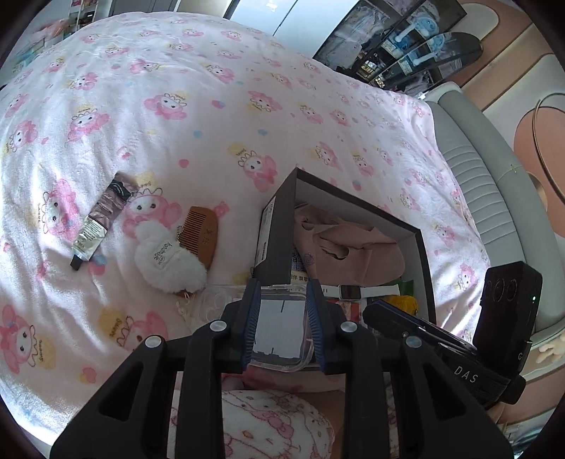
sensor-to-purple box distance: no purple box in this image
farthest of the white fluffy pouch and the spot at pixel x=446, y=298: the spot at pixel x=446, y=298
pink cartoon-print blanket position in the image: x=212, y=106
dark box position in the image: x=279, y=219
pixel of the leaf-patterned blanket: not in the image
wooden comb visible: yes
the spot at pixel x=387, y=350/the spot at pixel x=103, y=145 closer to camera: the spot at pixel x=387, y=350
